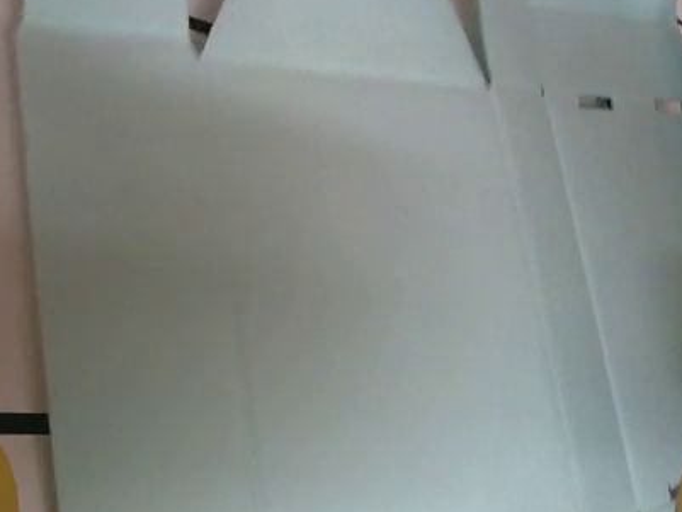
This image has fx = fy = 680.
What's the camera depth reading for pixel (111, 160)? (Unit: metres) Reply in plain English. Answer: Relative to the camera, pixel (111, 160) sits at a depth of 0.151 m.
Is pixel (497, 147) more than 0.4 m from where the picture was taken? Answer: no
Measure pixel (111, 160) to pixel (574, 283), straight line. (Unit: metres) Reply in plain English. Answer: Taking depth into account, pixel (111, 160) and pixel (574, 283) are 0.163 m apart.
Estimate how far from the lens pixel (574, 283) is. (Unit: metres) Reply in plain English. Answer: The image puts pixel (574, 283) at a depth of 0.238 m.
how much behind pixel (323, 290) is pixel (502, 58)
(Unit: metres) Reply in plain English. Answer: Along the optical axis, pixel (502, 58) is offset behind pixel (323, 290) by 0.070 m.
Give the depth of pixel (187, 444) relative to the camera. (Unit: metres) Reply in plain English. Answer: The depth of pixel (187, 444) is 0.146 m.
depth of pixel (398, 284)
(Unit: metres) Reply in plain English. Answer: The scene depth at pixel (398, 284) is 0.191 m.
